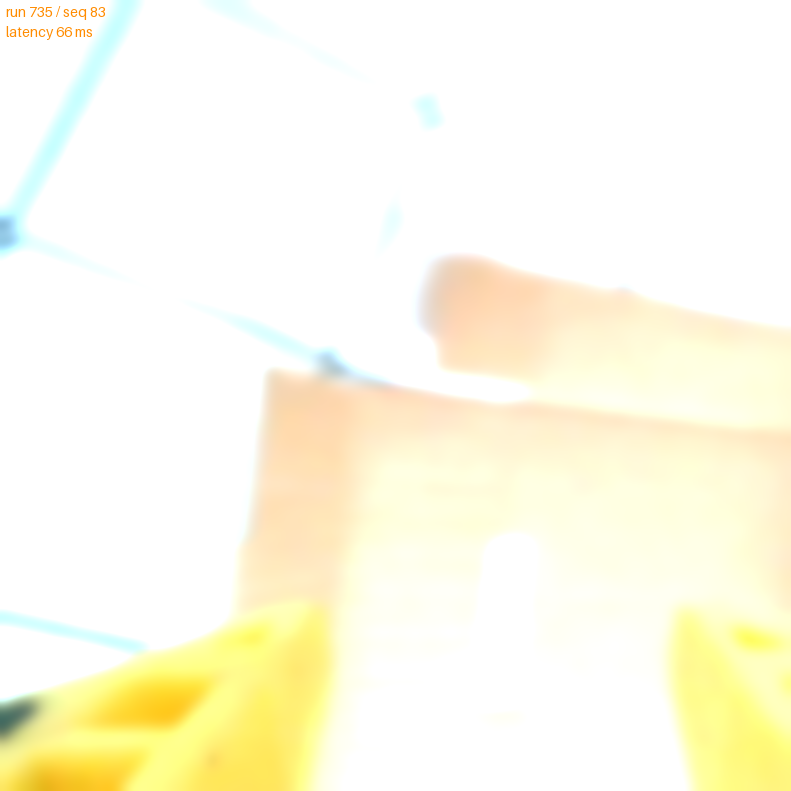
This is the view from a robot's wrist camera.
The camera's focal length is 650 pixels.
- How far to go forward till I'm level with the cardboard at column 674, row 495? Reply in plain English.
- Only counting the approach direction, the cardboard at column 674, row 495 is forward of the fingertip plane by 14.8 centimetres.
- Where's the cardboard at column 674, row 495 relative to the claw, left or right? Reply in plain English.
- In the photo, the cardboard at column 674, row 495 is found to the right of the gripper.
